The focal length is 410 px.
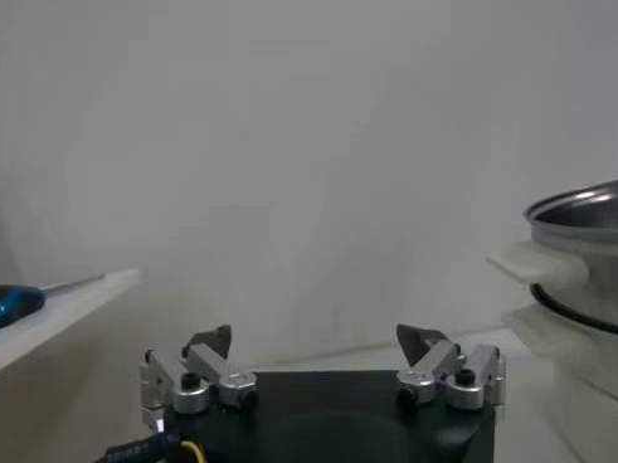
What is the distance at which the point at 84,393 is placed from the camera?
690 mm

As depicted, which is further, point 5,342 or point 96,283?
point 96,283

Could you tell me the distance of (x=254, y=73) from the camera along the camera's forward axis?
0.61 meters

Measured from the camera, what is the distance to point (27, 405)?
69.7 centimetres

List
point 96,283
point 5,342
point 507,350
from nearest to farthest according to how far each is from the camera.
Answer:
1. point 5,342
2. point 96,283
3. point 507,350

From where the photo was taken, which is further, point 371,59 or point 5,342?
point 371,59

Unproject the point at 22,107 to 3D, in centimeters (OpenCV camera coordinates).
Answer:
(-45.0, -19.4, 62.7)

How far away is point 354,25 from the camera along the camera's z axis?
600 mm

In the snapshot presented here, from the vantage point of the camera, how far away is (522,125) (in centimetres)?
61.1

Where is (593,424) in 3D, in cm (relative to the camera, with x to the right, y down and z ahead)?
(22.0, 14.9, 32.3)

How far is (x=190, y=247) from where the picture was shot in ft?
2.13

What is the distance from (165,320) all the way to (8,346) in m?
0.35

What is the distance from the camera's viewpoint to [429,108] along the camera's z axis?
2.008 feet

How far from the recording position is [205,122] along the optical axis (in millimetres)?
622

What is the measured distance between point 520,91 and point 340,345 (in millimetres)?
466

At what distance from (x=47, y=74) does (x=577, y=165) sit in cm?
81.0

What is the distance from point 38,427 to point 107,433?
0.416 feet

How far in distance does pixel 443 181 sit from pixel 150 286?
488mm

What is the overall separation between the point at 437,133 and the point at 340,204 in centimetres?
17.5

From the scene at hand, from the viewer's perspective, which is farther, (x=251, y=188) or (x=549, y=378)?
(x=251, y=188)

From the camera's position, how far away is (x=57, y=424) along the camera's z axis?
27.58 inches

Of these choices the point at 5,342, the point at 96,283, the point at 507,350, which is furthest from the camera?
the point at 507,350

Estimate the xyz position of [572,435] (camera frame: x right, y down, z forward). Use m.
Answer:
(0.225, 0.175, 0.358)
